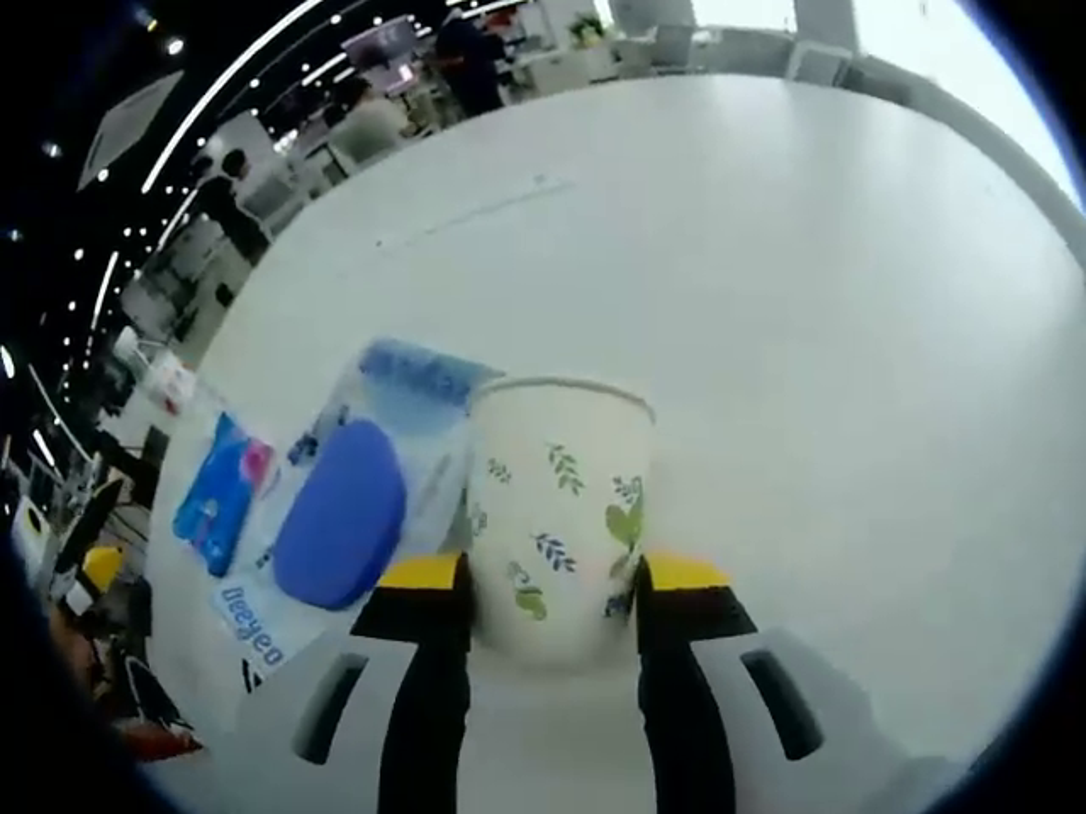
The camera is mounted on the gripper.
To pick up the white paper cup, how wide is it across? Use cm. 4.8
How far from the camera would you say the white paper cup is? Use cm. 9.2
